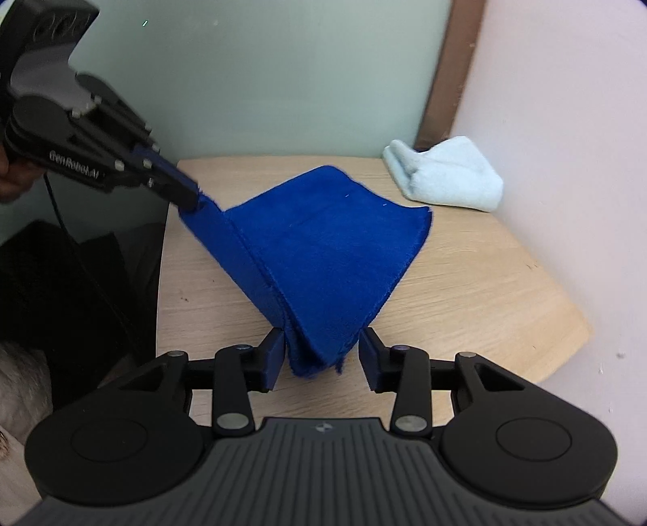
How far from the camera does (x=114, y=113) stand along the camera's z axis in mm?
161

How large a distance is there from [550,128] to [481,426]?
427mm

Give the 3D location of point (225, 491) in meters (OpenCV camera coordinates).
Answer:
(-0.015, 0.036, 0.035)

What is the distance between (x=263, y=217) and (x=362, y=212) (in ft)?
0.341

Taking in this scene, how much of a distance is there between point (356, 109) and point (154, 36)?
12.21 inches

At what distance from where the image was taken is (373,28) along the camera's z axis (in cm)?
32.7

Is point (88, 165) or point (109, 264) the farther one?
point (109, 264)

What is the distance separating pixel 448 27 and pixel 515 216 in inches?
12.49

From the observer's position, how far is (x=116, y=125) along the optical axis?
0.165 metres

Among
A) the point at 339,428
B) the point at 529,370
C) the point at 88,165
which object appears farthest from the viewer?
the point at 529,370

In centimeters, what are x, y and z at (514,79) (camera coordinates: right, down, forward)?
(29.1, -27.5, 32.2)

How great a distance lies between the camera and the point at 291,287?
229 millimetres

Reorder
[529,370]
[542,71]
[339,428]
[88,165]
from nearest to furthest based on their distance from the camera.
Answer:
[339,428] → [88,165] → [529,370] → [542,71]

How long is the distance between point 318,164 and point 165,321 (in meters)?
0.311

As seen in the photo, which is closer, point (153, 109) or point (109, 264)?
point (109, 264)

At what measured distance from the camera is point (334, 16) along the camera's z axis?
0.996 ft

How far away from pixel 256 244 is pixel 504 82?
1.435 ft

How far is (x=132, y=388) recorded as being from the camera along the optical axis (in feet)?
0.216

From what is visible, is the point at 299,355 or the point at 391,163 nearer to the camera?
the point at 299,355

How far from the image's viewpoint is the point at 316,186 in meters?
0.339

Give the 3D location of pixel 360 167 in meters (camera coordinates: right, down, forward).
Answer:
(0.058, -0.141, 0.435)

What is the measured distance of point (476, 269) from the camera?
0.957ft

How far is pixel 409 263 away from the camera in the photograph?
0.275 m
